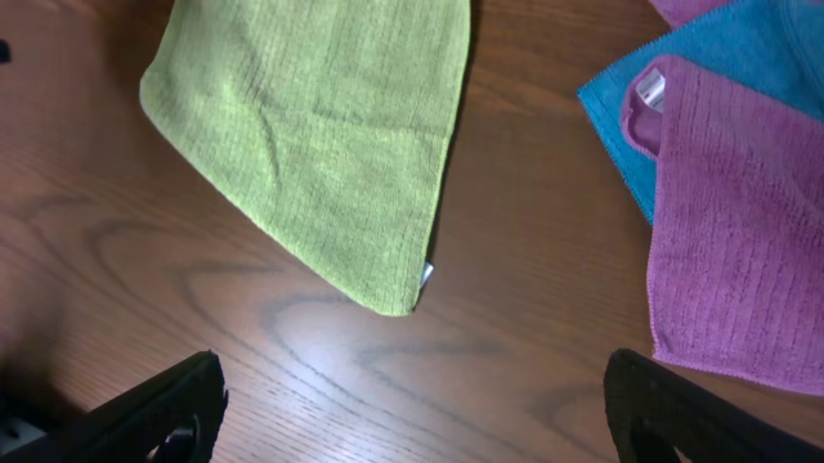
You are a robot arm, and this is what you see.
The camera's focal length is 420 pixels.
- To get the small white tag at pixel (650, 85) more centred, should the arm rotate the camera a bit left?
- no
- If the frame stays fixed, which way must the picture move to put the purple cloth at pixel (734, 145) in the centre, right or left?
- left
